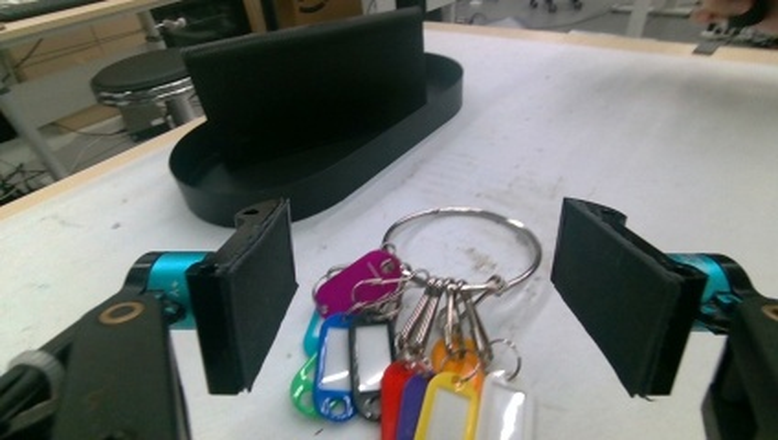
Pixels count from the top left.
| the pink tag seen at (366,281) - width | 20 millimeters |
